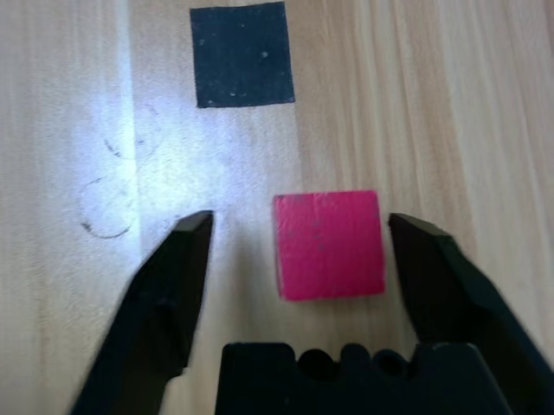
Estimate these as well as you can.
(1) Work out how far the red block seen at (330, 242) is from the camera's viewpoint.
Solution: 4.9 inches
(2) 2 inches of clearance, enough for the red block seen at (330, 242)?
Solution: Yes
